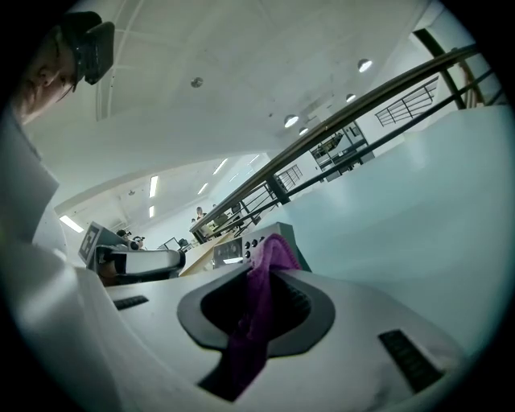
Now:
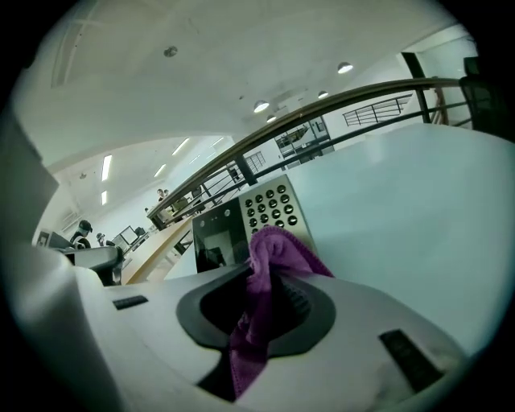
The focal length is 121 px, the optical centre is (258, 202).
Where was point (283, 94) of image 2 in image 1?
[311, 104]
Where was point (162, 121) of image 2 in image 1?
[201, 146]
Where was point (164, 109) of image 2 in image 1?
[201, 134]
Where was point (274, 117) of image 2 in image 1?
[306, 128]
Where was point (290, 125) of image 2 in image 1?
[316, 139]
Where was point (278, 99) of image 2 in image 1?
[306, 110]
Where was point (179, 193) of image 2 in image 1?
[219, 210]
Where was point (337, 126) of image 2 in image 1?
[372, 128]
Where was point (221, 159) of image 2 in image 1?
[254, 180]
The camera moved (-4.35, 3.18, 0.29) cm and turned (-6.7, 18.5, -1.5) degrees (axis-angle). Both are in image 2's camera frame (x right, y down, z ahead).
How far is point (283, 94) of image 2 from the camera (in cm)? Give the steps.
In image 1: (311, 104)
Lens distortion: too large to triangulate
Depth by eye ≈ 412.3 cm
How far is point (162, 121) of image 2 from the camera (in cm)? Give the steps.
In image 1: (201, 146)
Lens distortion: too large to triangulate
Depth by eye ≈ 171.5 cm
